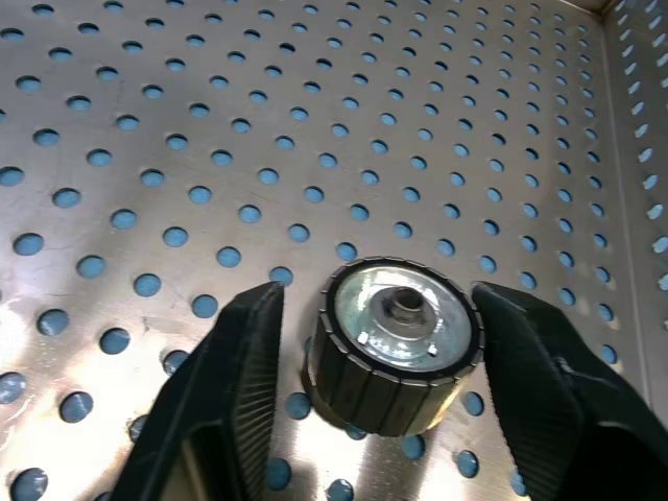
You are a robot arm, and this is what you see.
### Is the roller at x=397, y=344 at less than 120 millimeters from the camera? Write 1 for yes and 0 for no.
1

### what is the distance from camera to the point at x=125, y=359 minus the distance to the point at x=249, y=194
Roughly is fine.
-32 millimeters.

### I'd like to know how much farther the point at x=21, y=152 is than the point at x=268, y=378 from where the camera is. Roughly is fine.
31 millimeters.

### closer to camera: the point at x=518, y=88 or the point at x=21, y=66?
The point at x=21, y=66.

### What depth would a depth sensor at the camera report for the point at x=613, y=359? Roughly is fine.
144 millimeters.

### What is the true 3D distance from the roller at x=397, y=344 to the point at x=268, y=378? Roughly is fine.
31 millimeters.

